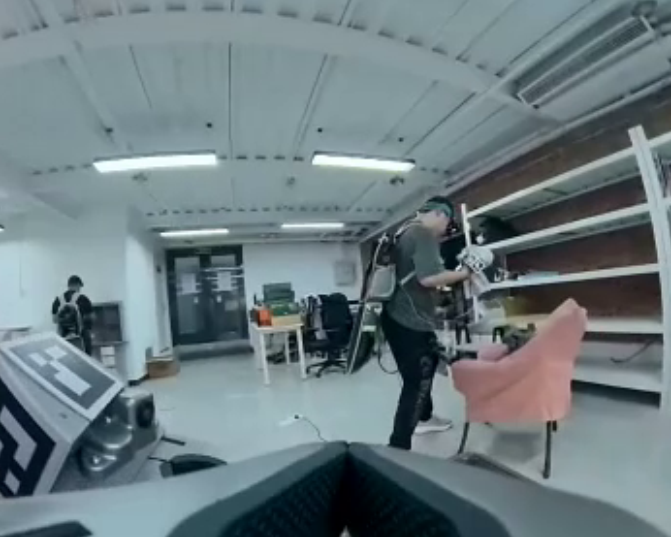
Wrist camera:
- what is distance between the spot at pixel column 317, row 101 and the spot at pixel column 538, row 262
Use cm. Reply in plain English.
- I'd say 262 cm.
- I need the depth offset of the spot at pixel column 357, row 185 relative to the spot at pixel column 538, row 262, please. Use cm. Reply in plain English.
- Looks like 172 cm.
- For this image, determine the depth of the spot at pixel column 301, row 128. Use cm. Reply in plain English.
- 281 cm.
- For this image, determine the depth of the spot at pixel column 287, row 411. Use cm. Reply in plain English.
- Roughly 245 cm from the viewpoint.
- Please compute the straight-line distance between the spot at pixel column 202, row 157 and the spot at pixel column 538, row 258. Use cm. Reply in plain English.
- Just about 334 cm.
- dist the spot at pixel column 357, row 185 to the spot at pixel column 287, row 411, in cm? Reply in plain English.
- They're about 327 cm apart.
